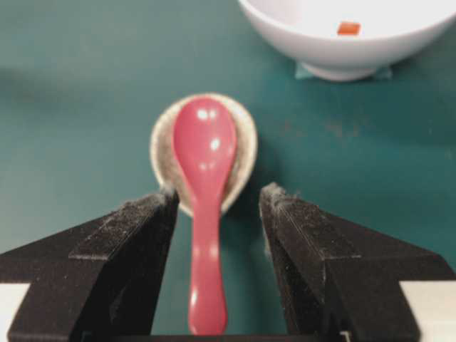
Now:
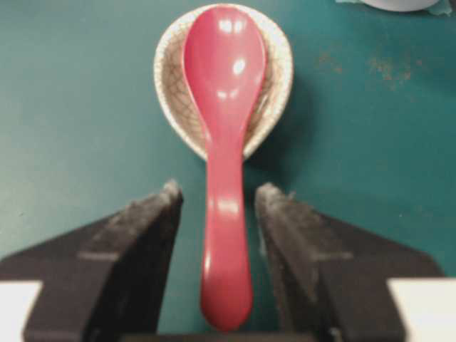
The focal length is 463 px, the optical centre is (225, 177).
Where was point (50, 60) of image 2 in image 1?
[73, 151]
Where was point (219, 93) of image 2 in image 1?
[201, 164]
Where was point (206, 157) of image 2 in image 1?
[192, 215]
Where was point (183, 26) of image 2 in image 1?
[172, 116]
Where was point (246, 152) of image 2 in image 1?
[223, 209]
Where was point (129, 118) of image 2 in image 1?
[136, 190]
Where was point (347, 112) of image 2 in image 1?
[307, 167]
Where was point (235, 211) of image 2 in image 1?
[214, 255]
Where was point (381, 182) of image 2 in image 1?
hidden
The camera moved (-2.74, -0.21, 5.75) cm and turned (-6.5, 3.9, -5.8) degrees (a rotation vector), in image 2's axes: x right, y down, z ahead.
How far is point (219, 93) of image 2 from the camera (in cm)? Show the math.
In image 1: (201, 164)
Lens distortion: small
Without the rotation = (201, 164) rotated by (6.5, -3.9, 5.8) degrees = (173, 107)
Shift in x = 173 - 219 = -46 px
Pixels from centre = 173 - 225 = -52 px
Depth = (focal length * move right - pixels from centre * move ahead) / shift = (463 * (-2.74) - (-52) * 5.75) / (-46) = (-1268.62 - (-299)) / (-46) = -969.62 / (-46) = 21.1 cm
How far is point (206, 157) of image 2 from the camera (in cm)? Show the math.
In image 1: (192, 215)
Lens distortion: small
Without the rotation = (192, 215) rotated by (6.5, -3.9, 5.8) degrees = (159, 157)
Shift in x = 159 - 206 = -47 px
Pixels from centre = 159 - 225 = -66 px
Depth = (focal length * move right - pixels from centre * move ahead) / shift = (463 * (-2.74) - (-66) * 5.75) / (-47) = (-1268.62 - (-379.5)) / (-47) = -889.12 / (-47) = 18.9 cm
